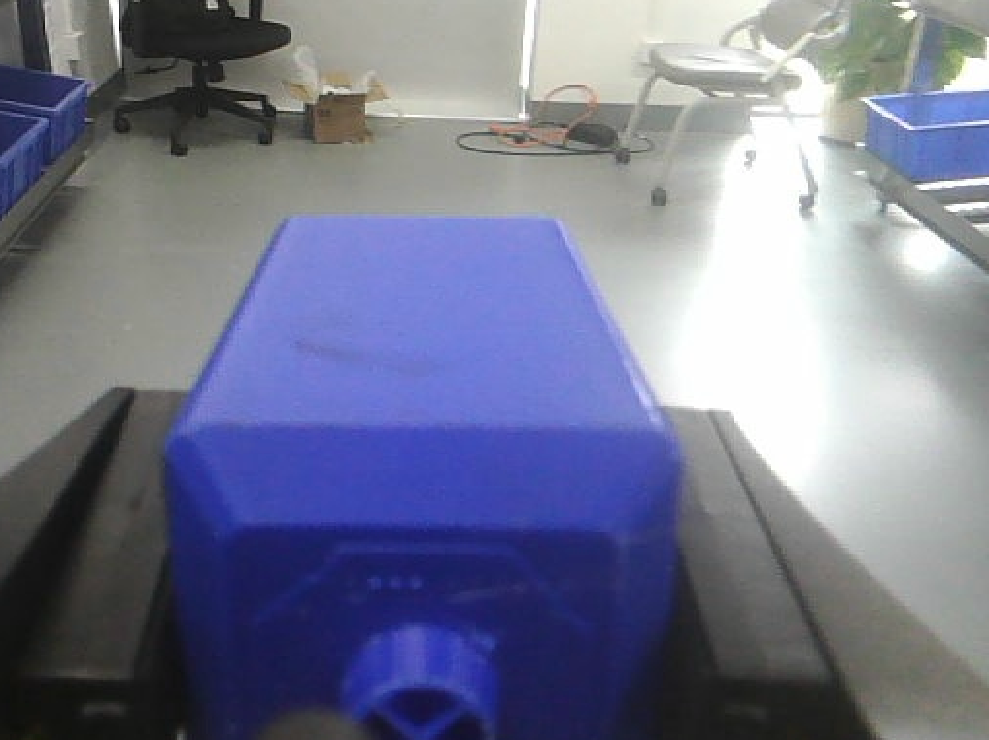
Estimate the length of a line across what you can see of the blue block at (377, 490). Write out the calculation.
True size ≈ 4.1 cm
Opposite edges: (168, 490), (679, 490)
Size in the image = 679 − 168 = 511 px
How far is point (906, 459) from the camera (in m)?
1.85
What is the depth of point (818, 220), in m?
3.00
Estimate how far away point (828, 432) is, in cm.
193.1
